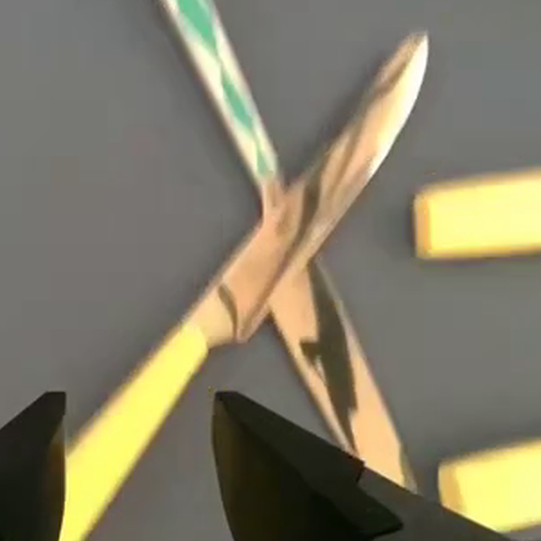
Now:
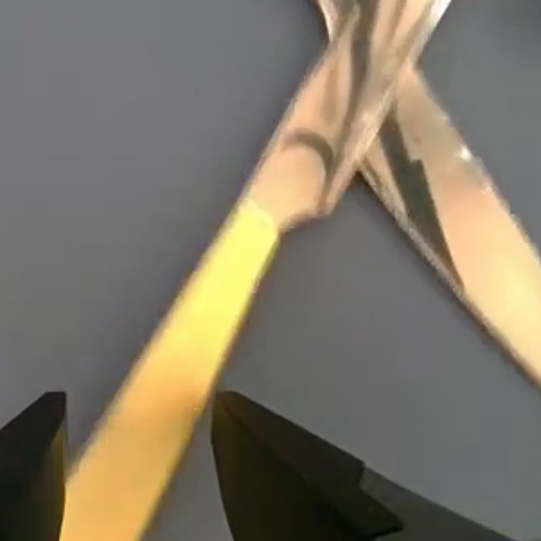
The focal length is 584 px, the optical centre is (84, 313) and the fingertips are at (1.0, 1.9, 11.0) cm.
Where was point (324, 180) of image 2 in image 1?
[247, 316]
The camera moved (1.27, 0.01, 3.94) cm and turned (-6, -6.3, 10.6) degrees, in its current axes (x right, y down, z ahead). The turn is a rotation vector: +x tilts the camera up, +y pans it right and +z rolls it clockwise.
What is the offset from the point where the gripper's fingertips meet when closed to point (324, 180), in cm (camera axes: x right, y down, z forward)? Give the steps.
In image 1: (247, 316)
Lens distortion: small
With the camera's turn undone = (247, 316) rotated by (6, 6.3, -10.6) degrees = (312, 216)
Disparity in y = 216 - 180 = 36 px
Pixels from centre = 216 - 313 = -97 px
Depth = (focal length × move down - pixels from centre × move ahead) / disparity = (584 × 0.01 - (-97) × 3.94) / 36 = (5.84 - (-382.18)) / 36 = 388.02 / 36 = 10.8 cm
Right of the camera = (x - centre x) × depth / focal length = (324 - 84) × 10.8 / 584 = 4.4 cm
Down from the camera = (y - centre y) × depth / focal length = (180 - 313) × 10.8 / 584 = -2.5 cm
From the fingertips = (right, down, depth) - fingertips = (4.4, -2.5, 10.8) - (1.0, 1.9, 11.0) = (3.4, -4.4, -0.2) cm
Between the fingers? no
